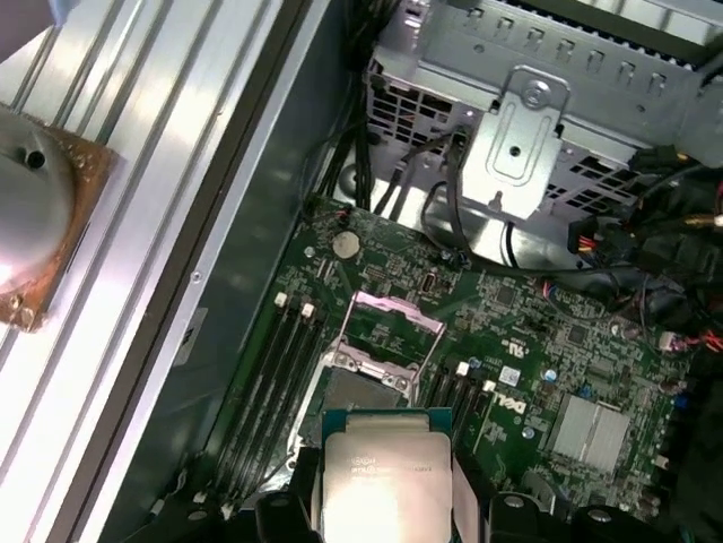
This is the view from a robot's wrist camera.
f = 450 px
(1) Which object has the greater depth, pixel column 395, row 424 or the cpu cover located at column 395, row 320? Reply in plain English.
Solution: The cpu cover located at column 395, row 320 is further.
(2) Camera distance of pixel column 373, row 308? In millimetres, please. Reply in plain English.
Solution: It's about 328 millimeters away.
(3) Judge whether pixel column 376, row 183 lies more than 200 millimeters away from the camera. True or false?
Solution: true
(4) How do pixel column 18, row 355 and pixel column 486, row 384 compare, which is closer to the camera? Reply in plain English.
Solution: The closer one is pixel column 486, row 384.
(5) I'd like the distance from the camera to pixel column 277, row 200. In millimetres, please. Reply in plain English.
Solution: Roughly 270 millimeters from the viewpoint.
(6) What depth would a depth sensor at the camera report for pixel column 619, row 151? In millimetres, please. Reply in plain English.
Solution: About 256 millimeters from the camera.
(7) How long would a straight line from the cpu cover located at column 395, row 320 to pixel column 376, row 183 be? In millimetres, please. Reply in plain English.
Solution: Straight line: 111 millimeters.
